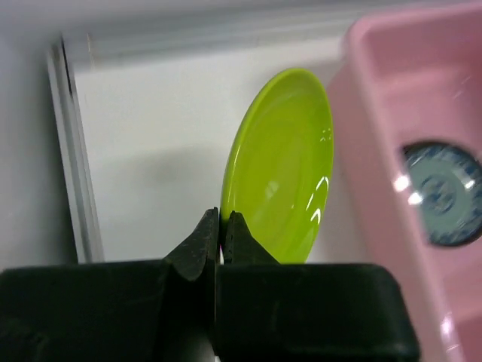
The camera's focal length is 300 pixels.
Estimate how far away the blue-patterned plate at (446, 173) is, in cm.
42.8
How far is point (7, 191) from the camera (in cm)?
33.2
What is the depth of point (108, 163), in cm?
40.2
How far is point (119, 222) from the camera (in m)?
0.39
